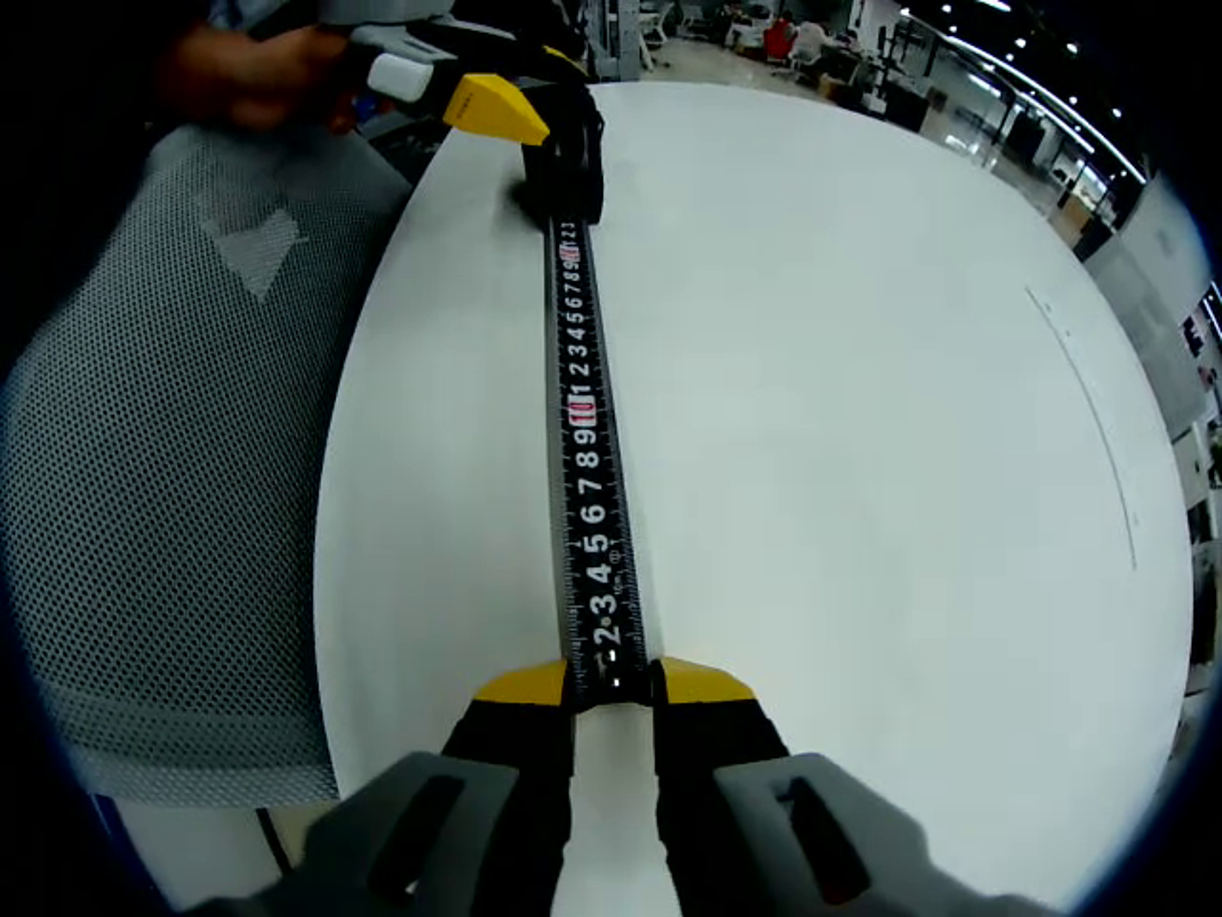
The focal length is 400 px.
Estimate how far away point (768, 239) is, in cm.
20.6
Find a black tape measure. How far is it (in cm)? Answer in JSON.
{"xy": [608, 660], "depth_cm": 11.3}
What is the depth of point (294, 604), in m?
0.134
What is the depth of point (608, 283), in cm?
19.0
